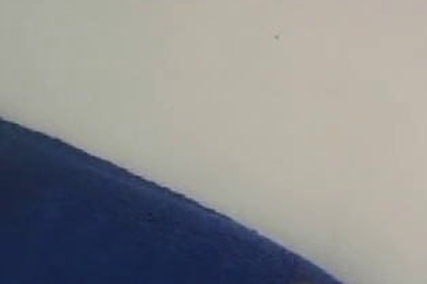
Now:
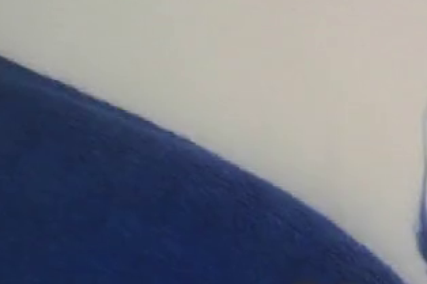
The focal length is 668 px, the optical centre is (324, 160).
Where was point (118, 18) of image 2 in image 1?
[191, 99]
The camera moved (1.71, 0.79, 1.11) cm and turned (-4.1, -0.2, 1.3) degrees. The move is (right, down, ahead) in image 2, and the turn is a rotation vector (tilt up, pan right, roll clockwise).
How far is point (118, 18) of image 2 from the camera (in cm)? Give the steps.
Match in image 1: (191, 99)
Lens distortion: small
Without the rotation = (191, 99) rotated by (4.1, 0.2, -1.3) degrees = (190, 54)
Parallax in x = 190 - 118 = 72 px
Pixels from centre = 190 - 324 = -134 px
Depth = (focal length * move right - pixels from centre * move ahead) / parallax = (668 * 1.71 - (-134) * 1.11) / 72 = (1142.28 - (-148.74)) / 72 = 1291.02 / 72 = 17.9 cm
